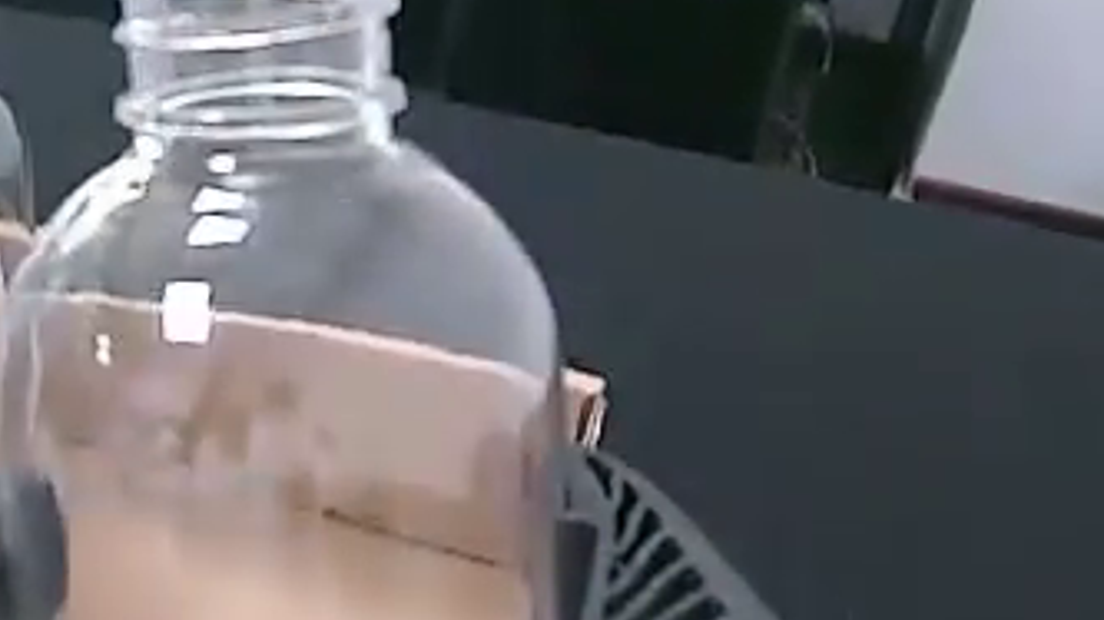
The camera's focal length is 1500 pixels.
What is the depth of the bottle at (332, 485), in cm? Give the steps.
True size ≈ 4.1 cm
Edge pixels: (9, 494), (553, 480)
Apparent size = √((553 − 9)² + (494 − 480)²) = 544 px
Distance from the camera = focal length × true size / apparent size = 1500 × 4.1 / 544 = 11.3 cm
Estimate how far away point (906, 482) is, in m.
0.333
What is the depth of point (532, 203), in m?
0.413
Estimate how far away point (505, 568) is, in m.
0.114
